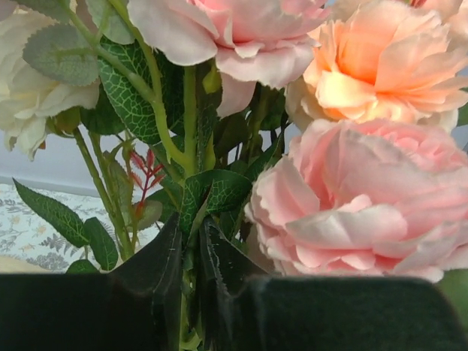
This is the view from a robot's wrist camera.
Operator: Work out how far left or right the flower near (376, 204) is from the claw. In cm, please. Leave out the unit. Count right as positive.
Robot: 5.1
